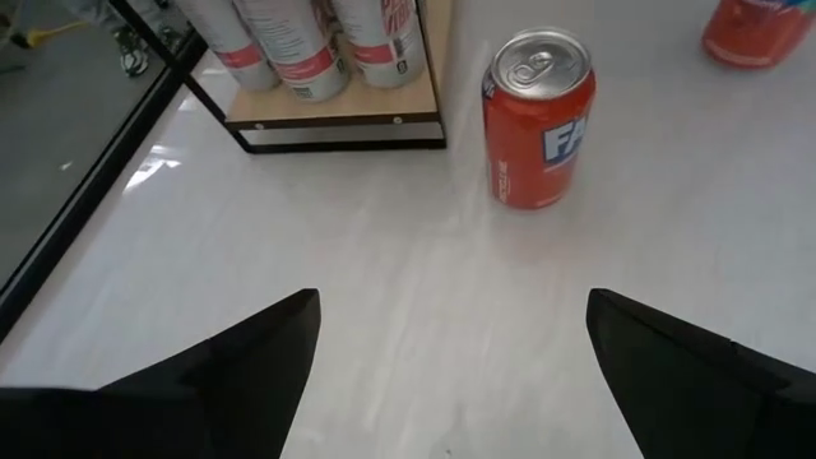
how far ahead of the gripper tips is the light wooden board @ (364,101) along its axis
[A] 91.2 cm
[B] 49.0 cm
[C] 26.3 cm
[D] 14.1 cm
C

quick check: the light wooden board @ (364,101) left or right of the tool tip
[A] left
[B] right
A

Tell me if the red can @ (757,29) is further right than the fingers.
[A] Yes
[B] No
A

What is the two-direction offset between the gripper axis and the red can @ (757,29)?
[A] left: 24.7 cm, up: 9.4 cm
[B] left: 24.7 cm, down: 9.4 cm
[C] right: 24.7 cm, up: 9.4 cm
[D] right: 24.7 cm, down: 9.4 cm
C

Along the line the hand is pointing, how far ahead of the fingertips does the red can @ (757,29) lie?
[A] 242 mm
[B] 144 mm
A

